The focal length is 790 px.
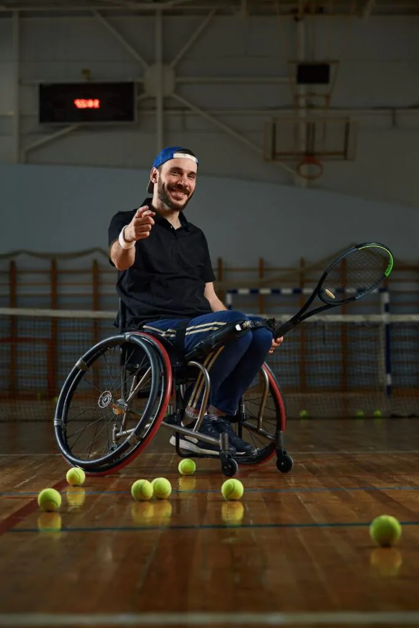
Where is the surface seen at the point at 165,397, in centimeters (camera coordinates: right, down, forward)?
(-15, 29, 270)

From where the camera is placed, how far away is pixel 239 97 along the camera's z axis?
1211 cm

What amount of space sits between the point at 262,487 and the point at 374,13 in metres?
10.9

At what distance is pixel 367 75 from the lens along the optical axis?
39.5 feet

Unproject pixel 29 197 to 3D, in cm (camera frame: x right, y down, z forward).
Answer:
(-269, -174, 1173)

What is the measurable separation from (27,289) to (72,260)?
786 millimetres

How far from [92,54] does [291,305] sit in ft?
16.2

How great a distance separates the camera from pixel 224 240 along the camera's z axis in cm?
1177

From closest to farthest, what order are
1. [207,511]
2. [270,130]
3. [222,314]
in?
[207,511] → [222,314] → [270,130]

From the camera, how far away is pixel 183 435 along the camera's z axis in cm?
307

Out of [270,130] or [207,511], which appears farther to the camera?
[270,130]

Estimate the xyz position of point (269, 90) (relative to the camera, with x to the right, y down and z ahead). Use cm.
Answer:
(91, -343, 1205)

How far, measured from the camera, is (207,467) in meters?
3.60

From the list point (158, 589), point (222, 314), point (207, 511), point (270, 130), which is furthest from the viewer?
point (270, 130)

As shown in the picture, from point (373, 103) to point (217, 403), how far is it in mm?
9971

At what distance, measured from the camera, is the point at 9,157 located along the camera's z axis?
39.8ft

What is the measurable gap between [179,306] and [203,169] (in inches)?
356

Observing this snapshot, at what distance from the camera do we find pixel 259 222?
11750 millimetres

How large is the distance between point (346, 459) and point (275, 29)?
9680 mm

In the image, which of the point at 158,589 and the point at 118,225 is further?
the point at 118,225

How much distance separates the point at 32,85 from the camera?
1210 cm

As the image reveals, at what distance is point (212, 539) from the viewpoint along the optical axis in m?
1.89
